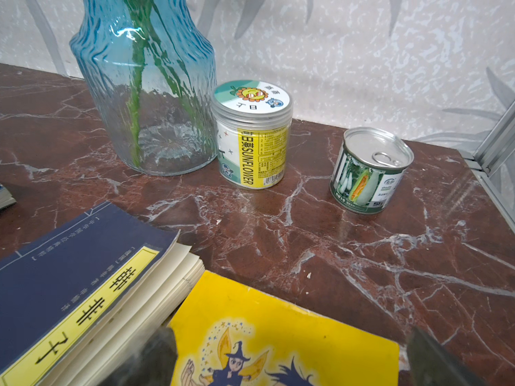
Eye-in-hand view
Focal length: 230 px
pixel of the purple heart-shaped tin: No purple heart-shaped tin in this image
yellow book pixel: (325, 329)
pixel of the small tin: (370, 170)
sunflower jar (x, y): (254, 134)
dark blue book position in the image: (58, 284)
